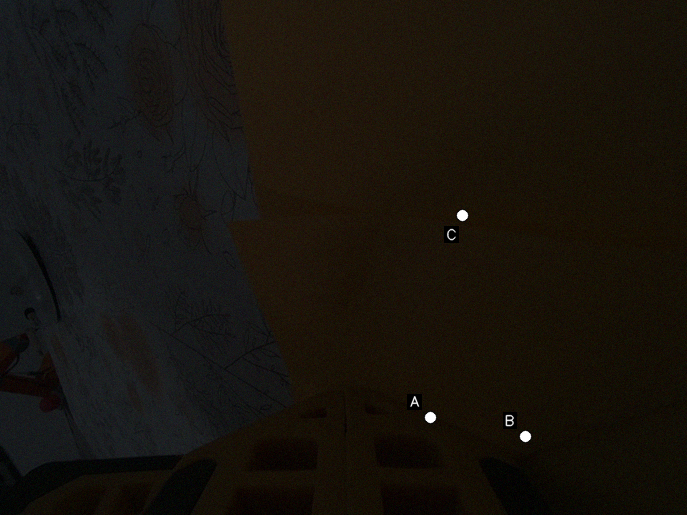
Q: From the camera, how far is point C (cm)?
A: That's 6.1 centimeters.
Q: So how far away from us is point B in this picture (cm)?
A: About 6.4 centimeters.
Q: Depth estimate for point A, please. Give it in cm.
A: Roughly 7.7 centimeters from the viewpoint.
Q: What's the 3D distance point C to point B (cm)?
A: Looks like 3.5 centimeters.
